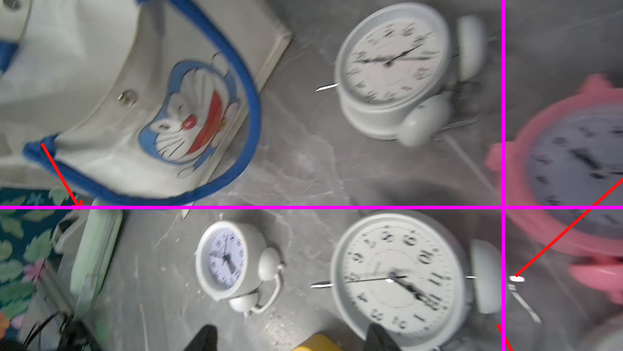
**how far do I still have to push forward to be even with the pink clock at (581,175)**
10 centimeters.

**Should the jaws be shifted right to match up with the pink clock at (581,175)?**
Yes.

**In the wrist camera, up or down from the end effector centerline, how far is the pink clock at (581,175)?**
Up by 2 centimeters.

